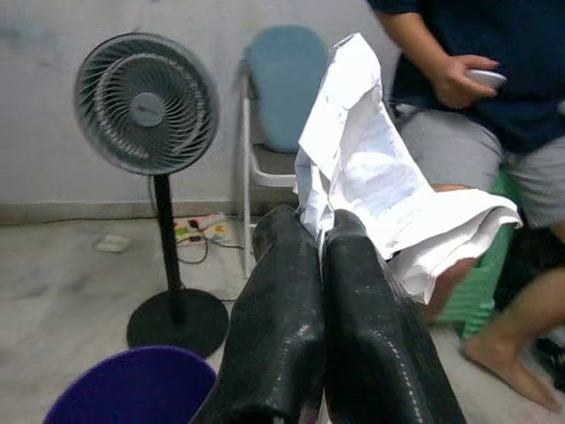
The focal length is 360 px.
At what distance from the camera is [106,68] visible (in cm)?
62.8

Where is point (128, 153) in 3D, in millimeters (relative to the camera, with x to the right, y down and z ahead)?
(-290, -110, 686)

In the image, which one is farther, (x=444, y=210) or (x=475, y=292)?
(x=475, y=292)

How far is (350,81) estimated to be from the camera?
100 millimetres

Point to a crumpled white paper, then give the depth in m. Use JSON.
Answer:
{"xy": [371, 176], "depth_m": 0.126}

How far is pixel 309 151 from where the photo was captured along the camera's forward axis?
86mm

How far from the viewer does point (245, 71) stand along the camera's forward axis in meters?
1.285

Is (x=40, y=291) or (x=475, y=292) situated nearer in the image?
(x=475, y=292)

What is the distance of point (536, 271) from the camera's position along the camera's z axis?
931 mm

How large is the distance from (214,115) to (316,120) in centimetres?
63.5

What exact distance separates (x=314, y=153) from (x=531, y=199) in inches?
36.78

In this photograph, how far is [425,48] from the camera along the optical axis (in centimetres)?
76.2

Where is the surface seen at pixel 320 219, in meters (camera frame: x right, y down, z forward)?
(0.009, 0.002, 0.081)

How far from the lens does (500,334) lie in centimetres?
88.6

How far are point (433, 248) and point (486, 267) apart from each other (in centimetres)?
93.2

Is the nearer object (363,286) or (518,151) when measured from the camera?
(363,286)

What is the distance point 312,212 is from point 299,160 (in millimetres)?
16

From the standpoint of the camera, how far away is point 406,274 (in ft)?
0.379
